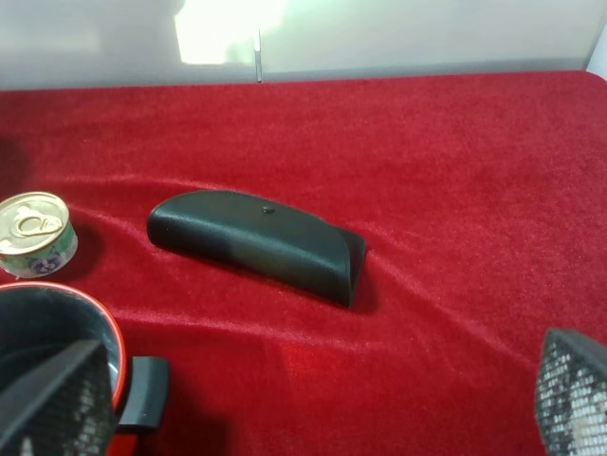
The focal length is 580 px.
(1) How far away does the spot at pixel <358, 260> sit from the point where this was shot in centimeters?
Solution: 46.4
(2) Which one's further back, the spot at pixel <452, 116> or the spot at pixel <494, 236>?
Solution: spot at pixel <452, 116>
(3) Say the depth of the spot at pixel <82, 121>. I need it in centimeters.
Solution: 60.4
